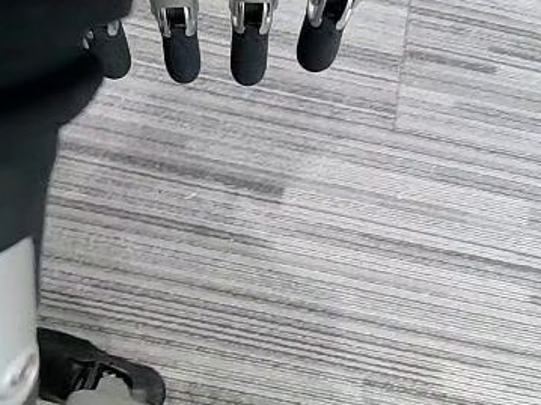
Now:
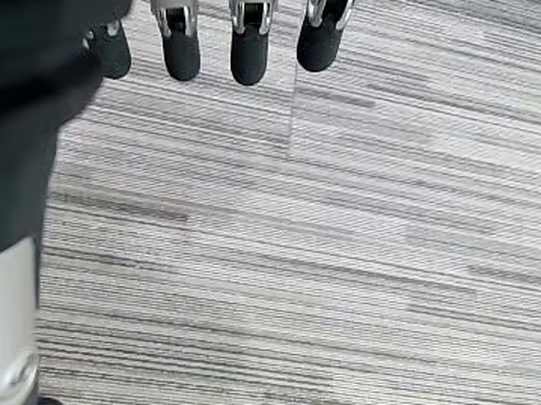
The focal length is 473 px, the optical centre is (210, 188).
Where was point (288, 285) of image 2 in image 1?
[392, 267]
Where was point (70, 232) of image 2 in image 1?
[165, 201]
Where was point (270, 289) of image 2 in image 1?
[372, 271]
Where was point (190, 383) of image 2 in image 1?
[286, 362]
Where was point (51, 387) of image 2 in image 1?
[148, 355]
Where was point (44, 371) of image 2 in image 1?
[139, 340]
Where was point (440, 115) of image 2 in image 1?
out of view
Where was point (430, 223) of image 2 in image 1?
out of view
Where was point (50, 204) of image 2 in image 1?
[145, 172]
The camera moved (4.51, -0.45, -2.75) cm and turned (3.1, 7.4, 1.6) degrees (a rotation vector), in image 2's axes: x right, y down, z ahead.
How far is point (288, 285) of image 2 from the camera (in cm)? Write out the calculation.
Same point in image 1: (392, 267)
Lens distortion: small
Without the rotation = (392, 267) rotated by (-3.1, -7.4, -1.6) degrees = (329, 286)
Disparity in x = 329 − 288 = 41 px
Pixels from centre = 329 − 210 = 119 px
Depth = (focal length × move right − pixels from centre × move ahead) ÷ disparity = (473 × 4.51 − 119 × (-2.75)) ÷ 41 = (2133.23 − (-327.25)) ÷ 41 = 2460.48 ÷ 41 = 60.0 cm
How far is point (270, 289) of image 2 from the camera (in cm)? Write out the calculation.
Same point in image 1: (372, 271)
Lens distortion: small
Without the rotation = (372, 271) rotated by (-3.1, -7.4, -1.6) degrees = (310, 291)
Disparity in x = 310 − 270 = 40 px
Pixels from centre = 310 − 210 = 100 px
Depth = (focal length × move right − pixels from centre × move ahead) ÷ disparity = (473 × 4.51 − 100 × (-2.75)) ÷ 40 = (2133.23 − (-275)) ÷ 40 = 2408.23 ÷ 40 = 60.2 cm
